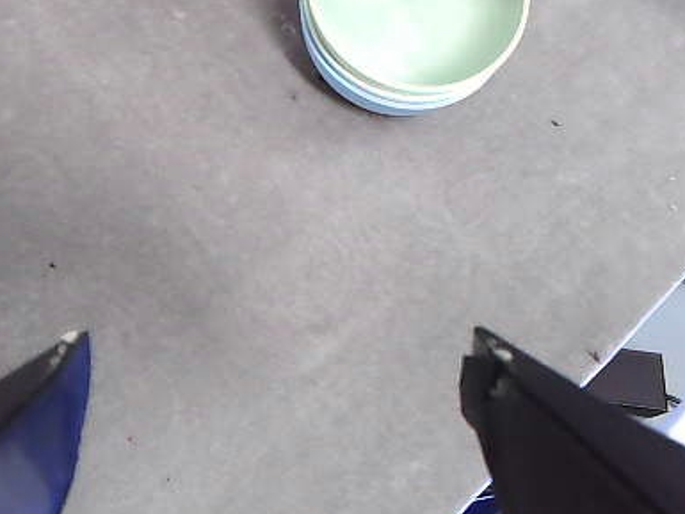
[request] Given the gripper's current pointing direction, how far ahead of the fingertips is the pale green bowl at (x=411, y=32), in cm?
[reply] Projected onto the approach axis, the distance from the fingertips to the pale green bowl at (x=411, y=32) comes to 43.7 cm.
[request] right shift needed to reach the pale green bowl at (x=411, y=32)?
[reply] Yes
